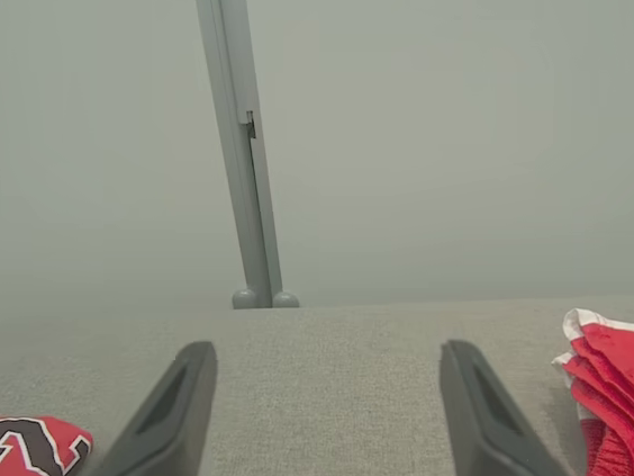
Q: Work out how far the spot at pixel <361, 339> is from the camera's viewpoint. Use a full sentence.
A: By my estimate, the spot at pixel <361, 339> is 44.3 cm from the camera.
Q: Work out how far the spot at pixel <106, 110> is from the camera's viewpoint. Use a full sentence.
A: By my estimate, the spot at pixel <106, 110> is 76.5 cm from the camera.
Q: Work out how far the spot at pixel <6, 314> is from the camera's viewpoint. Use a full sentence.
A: By my estimate, the spot at pixel <6, 314> is 90.3 cm from the camera.
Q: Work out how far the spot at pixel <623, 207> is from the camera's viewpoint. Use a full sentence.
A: By my estimate, the spot at pixel <623, 207> is 72.0 cm from the camera.
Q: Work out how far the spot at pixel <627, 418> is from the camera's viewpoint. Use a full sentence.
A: By my estimate, the spot at pixel <627, 418> is 26.0 cm from the camera.
